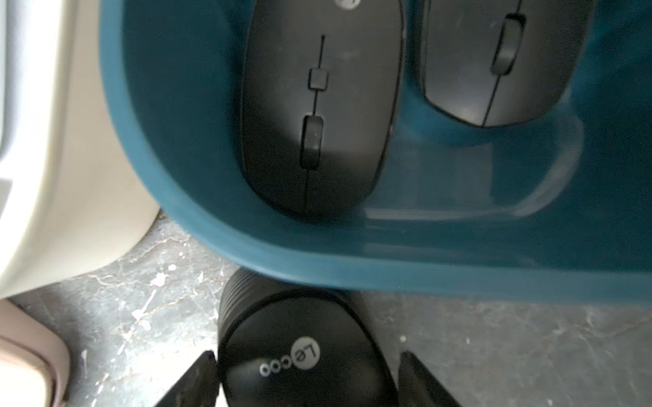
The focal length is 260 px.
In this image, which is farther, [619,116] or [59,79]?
[619,116]

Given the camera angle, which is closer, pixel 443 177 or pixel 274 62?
pixel 274 62

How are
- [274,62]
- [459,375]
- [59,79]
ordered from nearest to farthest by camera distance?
[59,79], [274,62], [459,375]

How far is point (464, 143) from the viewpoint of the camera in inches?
4.50

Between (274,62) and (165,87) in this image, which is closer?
(165,87)

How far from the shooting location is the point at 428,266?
51 mm

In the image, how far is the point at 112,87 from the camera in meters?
0.052

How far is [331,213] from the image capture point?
0.102 metres

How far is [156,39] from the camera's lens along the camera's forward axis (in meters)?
0.061

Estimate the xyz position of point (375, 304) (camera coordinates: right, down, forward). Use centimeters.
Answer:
(2.1, 4.1, 11.4)

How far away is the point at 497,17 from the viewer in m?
0.091

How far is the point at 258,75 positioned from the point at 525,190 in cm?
11.3

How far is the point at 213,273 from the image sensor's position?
0.378 ft

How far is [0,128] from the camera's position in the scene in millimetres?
113

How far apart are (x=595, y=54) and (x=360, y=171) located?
10.2 cm

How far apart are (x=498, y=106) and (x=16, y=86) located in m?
0.209

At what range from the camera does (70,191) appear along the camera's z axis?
0.198 ft

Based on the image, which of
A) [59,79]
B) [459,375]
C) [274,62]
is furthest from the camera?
[459,375]

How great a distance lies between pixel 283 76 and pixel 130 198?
6.5cm

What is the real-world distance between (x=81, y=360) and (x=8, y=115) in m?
0.113

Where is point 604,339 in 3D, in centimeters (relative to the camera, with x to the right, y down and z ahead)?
(11.3, 5.2, 11.3)

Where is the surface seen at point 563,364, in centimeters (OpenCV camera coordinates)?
(9.7, 6.2, 11.2)

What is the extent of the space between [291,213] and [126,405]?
0.112 m
